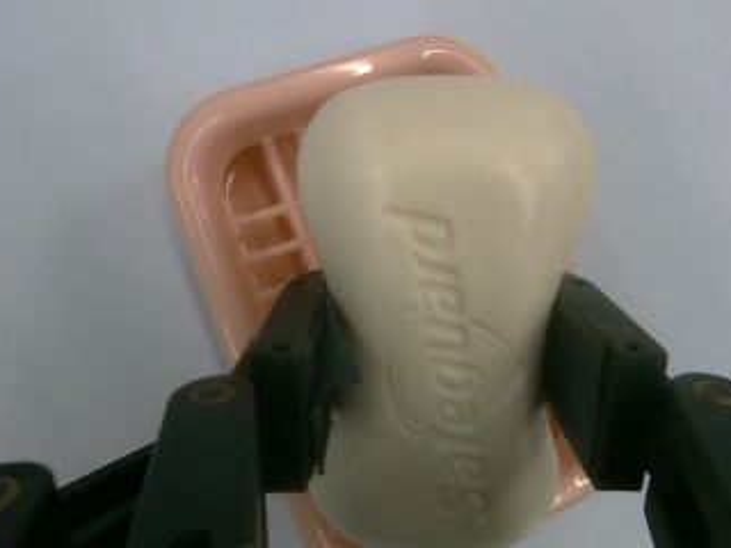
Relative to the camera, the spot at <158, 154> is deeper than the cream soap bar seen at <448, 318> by 6.2 cm.
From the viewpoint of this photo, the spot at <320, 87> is 12.0 cm away.
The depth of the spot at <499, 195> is 7.5 cm.
